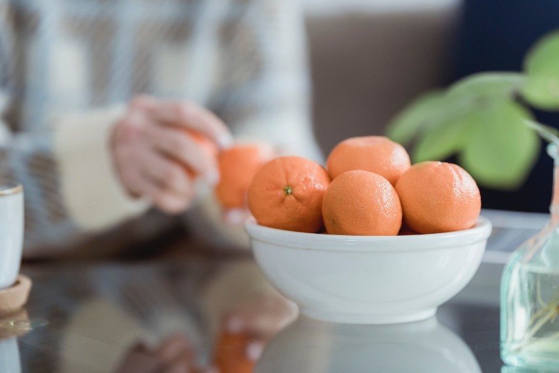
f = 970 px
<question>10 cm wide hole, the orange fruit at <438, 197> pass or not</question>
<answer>yes</answer>
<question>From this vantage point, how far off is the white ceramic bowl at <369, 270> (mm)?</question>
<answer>730 mm</answer>
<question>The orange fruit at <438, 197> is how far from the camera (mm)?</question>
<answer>722 mm</answer>
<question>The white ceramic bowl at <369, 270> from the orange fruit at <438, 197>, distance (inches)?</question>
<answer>3.0 in</answer>
